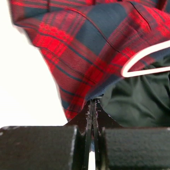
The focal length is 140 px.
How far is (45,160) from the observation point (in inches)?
1.19

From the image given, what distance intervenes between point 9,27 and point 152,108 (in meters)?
0.258

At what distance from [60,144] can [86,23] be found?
0.454 ft

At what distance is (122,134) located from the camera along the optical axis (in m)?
0.033

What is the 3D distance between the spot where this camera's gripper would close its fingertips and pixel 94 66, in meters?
0.040

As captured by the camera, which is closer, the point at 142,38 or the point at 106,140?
the point at 106,140

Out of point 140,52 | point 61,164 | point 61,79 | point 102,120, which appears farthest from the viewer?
point 61,79

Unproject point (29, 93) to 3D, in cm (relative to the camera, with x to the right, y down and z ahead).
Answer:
(-6.5, 1.0, 16.7)

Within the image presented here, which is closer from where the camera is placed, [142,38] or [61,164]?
[61,164]

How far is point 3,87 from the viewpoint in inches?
6.11

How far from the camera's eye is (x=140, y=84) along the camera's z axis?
0.238 metres

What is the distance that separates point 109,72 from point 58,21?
0.249 ft

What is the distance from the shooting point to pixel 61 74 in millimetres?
169

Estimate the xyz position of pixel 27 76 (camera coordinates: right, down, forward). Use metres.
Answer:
(-0.067, -0.010, 0.165)

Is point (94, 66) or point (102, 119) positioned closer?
point (102, 119)

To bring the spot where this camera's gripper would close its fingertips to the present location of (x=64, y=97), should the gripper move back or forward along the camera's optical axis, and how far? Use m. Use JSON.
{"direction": "forward", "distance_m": 0.029}

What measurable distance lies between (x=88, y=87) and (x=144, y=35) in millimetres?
88

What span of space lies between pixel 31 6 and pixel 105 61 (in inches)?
3.76

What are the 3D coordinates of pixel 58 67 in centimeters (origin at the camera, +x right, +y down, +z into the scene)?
(-3.1, -2.1, 16.6)

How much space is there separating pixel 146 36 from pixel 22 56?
0.144 meters

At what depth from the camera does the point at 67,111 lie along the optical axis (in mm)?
183

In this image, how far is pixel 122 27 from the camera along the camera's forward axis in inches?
6.15

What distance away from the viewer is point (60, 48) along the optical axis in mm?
159

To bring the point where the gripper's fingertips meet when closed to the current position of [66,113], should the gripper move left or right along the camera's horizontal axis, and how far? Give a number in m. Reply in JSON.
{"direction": "left", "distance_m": 0.032}

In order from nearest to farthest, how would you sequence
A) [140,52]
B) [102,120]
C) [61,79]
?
[102,120]
[140,52]
[61,79]

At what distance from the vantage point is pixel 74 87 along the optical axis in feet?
0.560

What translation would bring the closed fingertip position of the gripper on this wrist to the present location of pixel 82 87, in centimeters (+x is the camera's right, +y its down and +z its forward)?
(-1.0, -1.4, 1.9)
